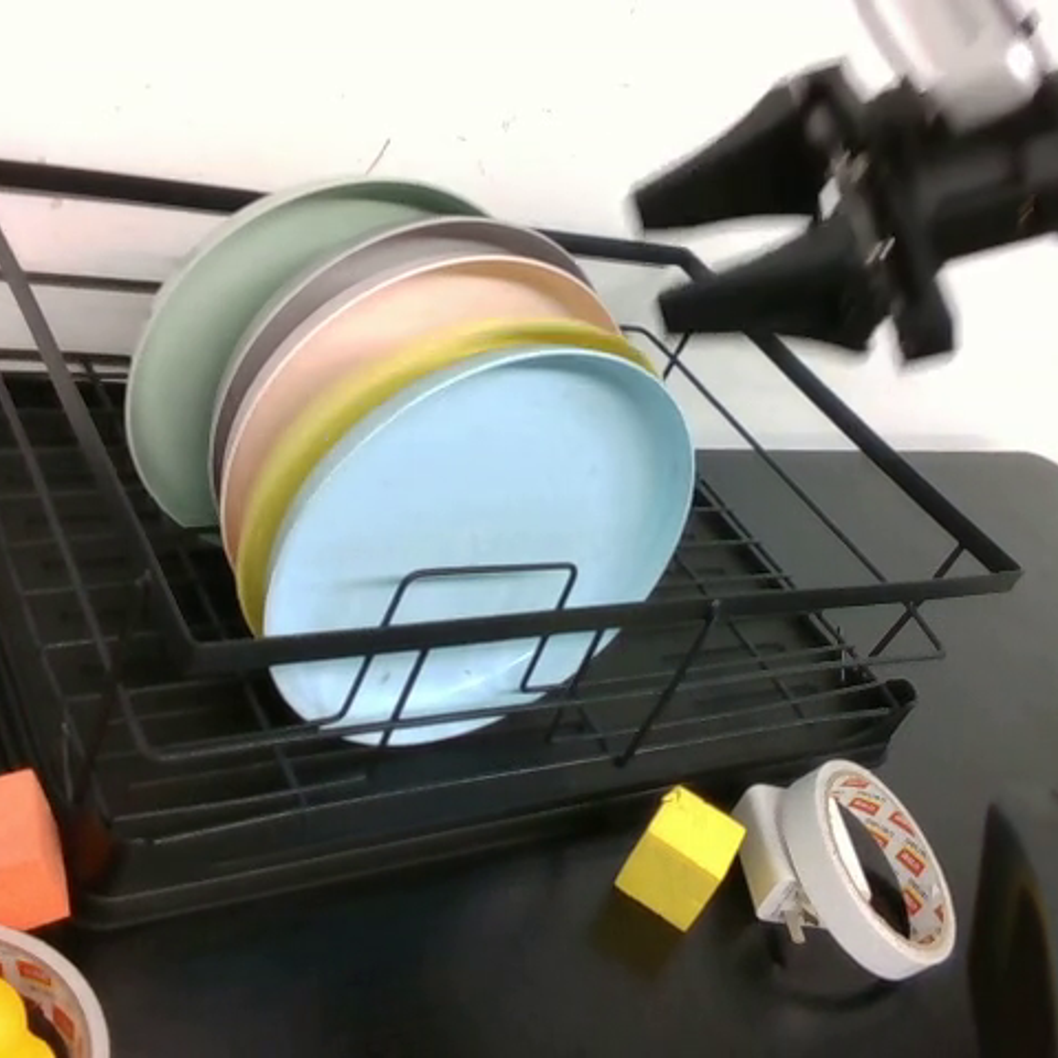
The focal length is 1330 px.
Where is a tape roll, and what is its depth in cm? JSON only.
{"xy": [827, 865], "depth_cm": 57.3}
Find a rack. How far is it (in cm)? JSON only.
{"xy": [195, 794], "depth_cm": 51.9}
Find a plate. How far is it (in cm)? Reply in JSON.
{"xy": [270, 241], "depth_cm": 55.7}
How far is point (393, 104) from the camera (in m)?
0.666
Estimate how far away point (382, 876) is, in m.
0.524
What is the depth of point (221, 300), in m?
0.557
